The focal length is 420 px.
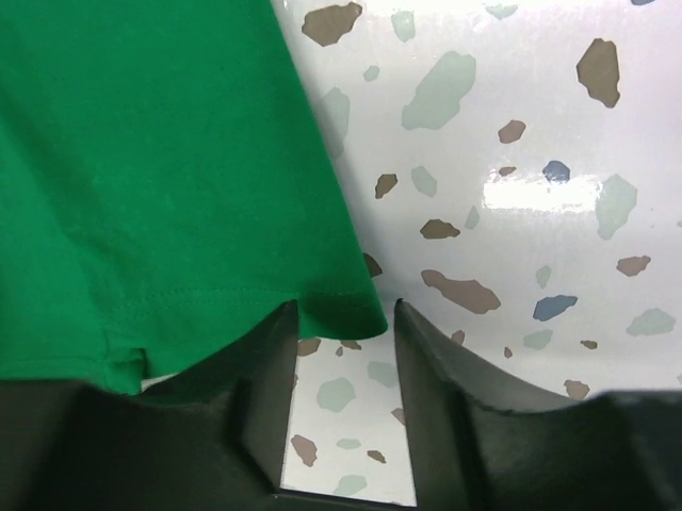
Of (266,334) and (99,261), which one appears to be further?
(99,261)

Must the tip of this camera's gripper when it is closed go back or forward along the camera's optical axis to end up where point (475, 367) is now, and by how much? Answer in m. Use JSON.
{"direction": "back", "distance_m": 0.062}

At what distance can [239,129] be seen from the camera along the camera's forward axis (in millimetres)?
142

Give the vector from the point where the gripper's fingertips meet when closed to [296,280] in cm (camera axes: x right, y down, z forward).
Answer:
(-1.9, -1.1, 1.3)

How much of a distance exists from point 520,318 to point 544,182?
0.05 meters

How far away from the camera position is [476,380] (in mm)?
79

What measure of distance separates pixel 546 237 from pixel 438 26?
0.08m

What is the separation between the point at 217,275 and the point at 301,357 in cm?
5.1

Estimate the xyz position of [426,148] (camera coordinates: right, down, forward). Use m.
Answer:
(0.026, -0.038, 0.139)

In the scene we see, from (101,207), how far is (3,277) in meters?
0.07

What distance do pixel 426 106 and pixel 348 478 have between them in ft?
0.58

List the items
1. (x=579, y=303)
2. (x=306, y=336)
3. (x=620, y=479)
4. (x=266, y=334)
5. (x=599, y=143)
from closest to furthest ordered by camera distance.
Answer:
(x=620, y=479) → (x=266, y=334) → (x=599, y=143) → (x=579, y=303) → (x=306, y=336)

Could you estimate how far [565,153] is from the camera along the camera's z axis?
0.13 metres

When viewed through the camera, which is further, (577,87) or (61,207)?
(61,207)

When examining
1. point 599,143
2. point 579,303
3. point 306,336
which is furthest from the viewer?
point 306,336

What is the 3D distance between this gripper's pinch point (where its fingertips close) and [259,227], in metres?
0.04

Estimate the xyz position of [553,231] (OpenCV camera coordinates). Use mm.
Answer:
(70, -10, 142)

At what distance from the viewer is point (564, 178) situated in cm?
13.5

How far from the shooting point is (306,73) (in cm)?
13.6

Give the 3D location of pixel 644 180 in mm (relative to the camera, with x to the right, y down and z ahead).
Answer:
(93, -26, 131)

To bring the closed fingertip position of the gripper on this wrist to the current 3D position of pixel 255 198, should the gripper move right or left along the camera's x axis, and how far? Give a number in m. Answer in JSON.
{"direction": "left", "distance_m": 0.033}

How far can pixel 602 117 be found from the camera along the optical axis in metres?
0.13

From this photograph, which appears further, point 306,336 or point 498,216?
point 306,336

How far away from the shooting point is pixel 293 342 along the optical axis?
0.13m

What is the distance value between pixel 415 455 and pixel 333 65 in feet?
0.39

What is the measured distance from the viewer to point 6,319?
201mm

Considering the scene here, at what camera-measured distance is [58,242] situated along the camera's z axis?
0.18 m
